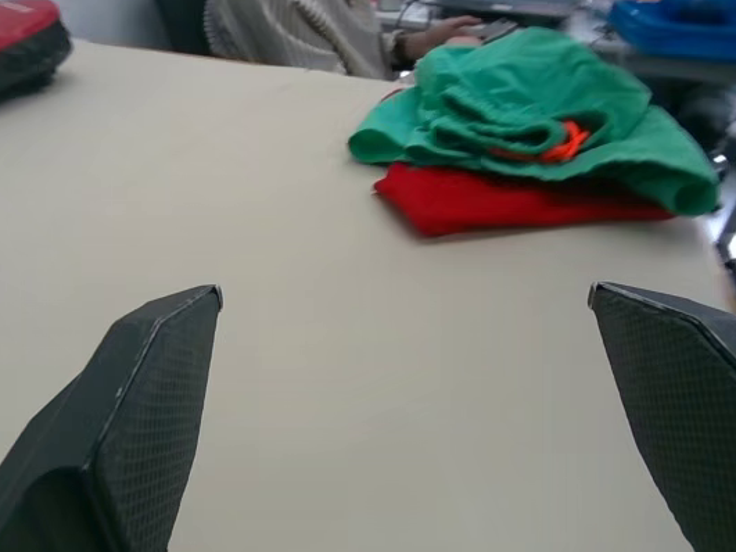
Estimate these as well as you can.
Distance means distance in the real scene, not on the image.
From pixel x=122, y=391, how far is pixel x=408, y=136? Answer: 16.0 inches
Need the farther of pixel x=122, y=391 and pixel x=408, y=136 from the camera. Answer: Pixel x=408, y=136
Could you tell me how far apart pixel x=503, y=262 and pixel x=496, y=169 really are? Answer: 3.7 inches
